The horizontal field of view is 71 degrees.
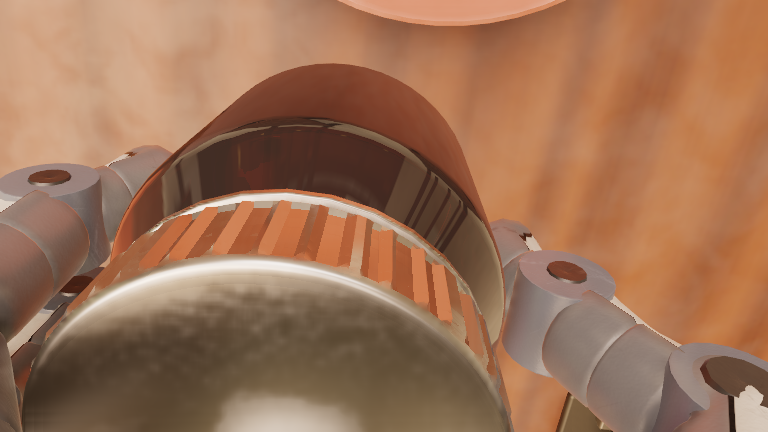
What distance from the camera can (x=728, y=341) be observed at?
34.0 centimetres

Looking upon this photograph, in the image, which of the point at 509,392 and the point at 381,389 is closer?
the point at 381,389

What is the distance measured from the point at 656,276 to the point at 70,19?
1.134 ft

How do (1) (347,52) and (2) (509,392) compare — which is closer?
(1) (347,52)

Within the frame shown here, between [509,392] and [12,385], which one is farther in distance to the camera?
[509,392]

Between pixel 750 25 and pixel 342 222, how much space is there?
11.16 inches

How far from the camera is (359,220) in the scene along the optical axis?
0.07 meters

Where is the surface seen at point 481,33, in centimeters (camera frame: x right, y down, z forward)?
(4.8, -8.9, 26.6)

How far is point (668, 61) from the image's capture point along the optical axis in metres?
0.27

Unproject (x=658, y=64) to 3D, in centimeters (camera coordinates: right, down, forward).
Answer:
(13.7, -7.5, 27.1)

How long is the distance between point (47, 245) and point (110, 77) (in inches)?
8.85

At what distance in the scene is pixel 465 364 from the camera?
5.8cm

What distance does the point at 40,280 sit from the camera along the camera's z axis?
8.1 centimetres

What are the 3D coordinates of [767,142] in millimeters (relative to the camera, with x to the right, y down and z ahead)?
(202, -39, 286)

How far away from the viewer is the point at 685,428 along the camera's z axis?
0.07 meters

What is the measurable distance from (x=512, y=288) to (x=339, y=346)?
0.06 m

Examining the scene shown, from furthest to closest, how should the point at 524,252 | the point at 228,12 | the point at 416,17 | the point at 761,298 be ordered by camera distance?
1. the point at 761,298
2. the point at 228,12
3. the point at 416,17
4. the point at 524,252

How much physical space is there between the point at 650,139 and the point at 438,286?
0.866 feet

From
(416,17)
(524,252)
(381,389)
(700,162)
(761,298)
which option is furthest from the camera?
(761,298)

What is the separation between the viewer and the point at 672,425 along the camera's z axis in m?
0.08

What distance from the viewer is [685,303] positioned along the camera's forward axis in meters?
0.33

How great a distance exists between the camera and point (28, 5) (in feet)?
0.86

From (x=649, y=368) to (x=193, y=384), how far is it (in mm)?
67
